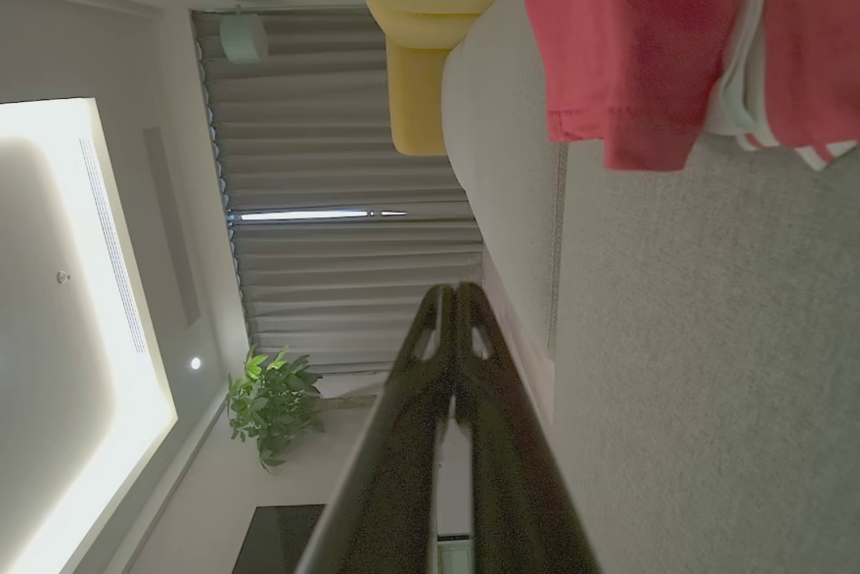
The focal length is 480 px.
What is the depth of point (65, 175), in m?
2.62
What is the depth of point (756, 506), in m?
0.16
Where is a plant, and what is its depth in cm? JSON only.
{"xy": [273, 394], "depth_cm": 332.3}
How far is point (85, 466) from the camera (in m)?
2.72
